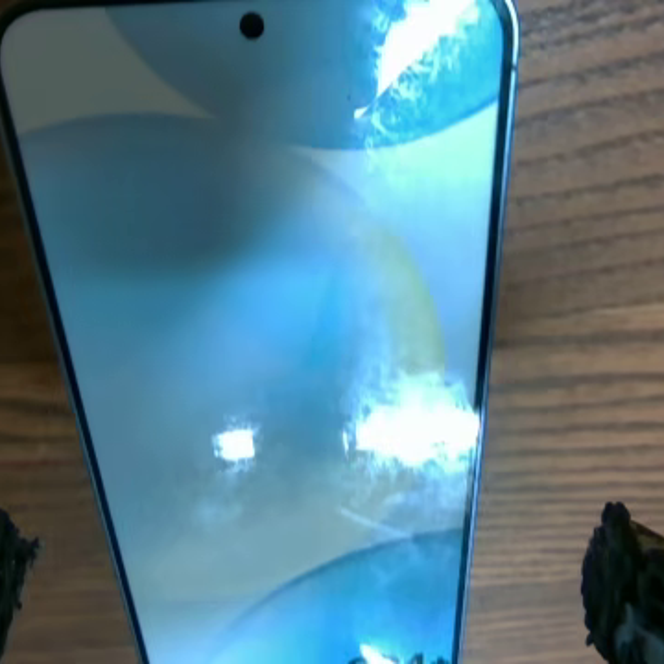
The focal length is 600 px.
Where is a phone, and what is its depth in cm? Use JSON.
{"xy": [257, 141], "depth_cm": 8.7}
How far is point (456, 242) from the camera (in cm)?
9.5
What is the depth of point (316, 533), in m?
0.12
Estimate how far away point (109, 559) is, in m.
0.14
